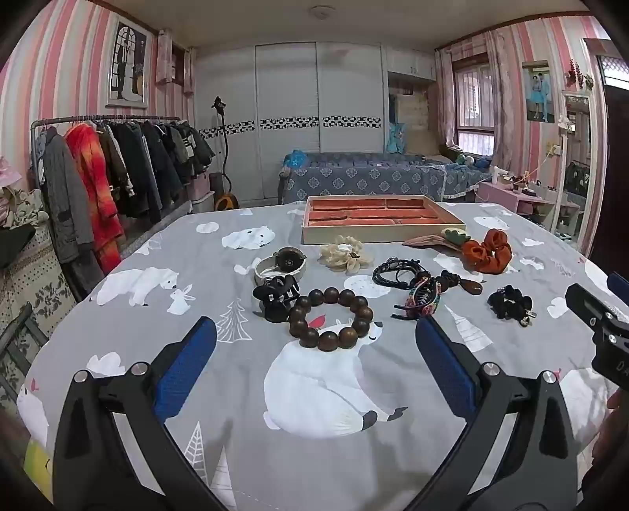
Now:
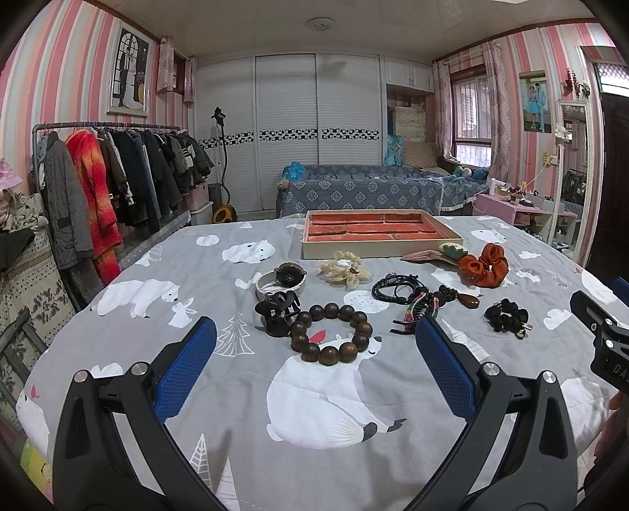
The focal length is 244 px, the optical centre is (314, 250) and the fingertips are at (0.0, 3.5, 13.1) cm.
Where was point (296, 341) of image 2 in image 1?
[294, 326]
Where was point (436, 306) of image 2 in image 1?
[438, 291]
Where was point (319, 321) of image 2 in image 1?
[318, 306]
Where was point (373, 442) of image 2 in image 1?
[374, 431]
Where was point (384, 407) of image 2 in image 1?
[385, 394]
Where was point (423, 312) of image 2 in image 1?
[425, 297]
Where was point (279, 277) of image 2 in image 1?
[279, 262]
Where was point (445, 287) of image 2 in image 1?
[447, 272]
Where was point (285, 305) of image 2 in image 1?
[283, 289]
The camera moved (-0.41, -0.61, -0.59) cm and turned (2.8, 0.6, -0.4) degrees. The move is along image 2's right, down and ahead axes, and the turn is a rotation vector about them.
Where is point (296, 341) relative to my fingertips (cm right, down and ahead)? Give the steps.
Match in image 1: (294, 326)
Lens distortion: small
Corrected for the turn = (294, 326) rotated by (-2.8, -0.6, 0.4) degrees = (290, 339)
Disparity in x = 290 - 296 = -6 px, too small to triangulate
Depth by eye ≈ 24.5 cm
Right of the camera ≈ -1.9 cm
Down from the camera ≈ 9.6 cm
From the fingertips = (right, down, depth) - fingertips = (-1.9, 9.6, 24.5) - (0.0, 3.5, 13.1) = (-1.9, 6.1, 11.4) cm
Between the fingers? no
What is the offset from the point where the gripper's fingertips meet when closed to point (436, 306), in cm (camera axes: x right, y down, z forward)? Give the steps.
Match in image 1: (438, 291)
Lens distortion: too large to triangulate
Depth by eye ≈ 27.4 cm
Right of the camera ≈ 15.5 cm
Down from the camera ≈ 7.1 cm
From the fingertips = (right, down, depth) - fingertips = (15.5, 7.1, 27.4) - (0.0, 3.5, 13.1) = (15.5, 3.6, 14.3) cm
Between the fingers? no
